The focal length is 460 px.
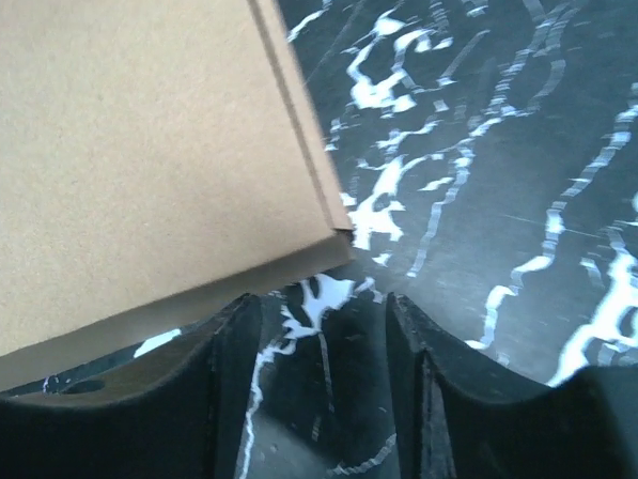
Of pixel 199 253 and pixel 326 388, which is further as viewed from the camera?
pixel 326 388

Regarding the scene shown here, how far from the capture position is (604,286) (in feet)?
0.57

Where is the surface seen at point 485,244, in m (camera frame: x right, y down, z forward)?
(0.066, 0.002, 0.180)

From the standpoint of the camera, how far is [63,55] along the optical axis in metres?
0.14

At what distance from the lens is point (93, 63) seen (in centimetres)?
13.6

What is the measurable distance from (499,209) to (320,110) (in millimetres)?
83

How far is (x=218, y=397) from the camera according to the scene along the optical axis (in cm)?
10.1

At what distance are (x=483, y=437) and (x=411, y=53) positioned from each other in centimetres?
17.3

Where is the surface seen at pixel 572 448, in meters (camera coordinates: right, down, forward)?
(0.022, 0.018, 0.038)

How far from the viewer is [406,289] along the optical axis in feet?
0.59

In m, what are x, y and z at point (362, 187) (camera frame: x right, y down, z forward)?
(0.018, -0.021, 0.187)

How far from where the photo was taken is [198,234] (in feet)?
0.42

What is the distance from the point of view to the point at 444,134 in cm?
18.7

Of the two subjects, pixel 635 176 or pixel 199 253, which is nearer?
pixel 199 253

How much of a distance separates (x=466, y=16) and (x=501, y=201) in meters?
0.08

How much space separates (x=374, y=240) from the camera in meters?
0.18

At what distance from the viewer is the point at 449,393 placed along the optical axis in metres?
0.07

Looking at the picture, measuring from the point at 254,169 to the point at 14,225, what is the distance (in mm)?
69

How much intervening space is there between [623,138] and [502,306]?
0.08 metres

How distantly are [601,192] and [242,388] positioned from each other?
15.5 centimetres

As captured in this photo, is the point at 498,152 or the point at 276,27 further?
the point at 498,152
